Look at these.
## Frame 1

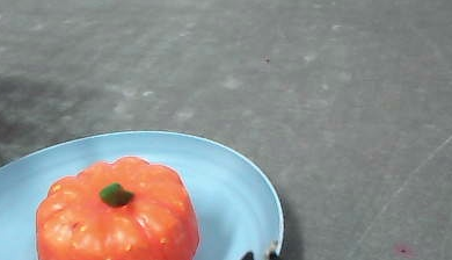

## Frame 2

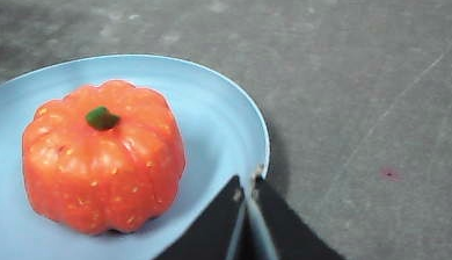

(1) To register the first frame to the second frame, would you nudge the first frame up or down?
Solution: up
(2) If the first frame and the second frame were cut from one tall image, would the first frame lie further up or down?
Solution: up
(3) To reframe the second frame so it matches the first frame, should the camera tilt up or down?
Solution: up
